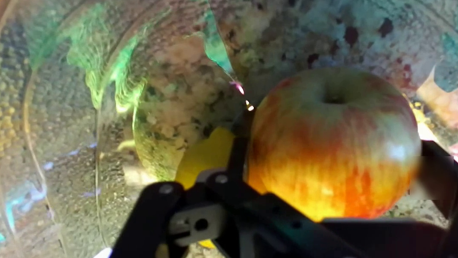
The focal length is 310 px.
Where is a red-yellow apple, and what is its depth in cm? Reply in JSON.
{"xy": [334, 141], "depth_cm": 12.7}
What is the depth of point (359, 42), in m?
0.191
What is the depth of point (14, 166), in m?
0.138
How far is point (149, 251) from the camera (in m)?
0.081
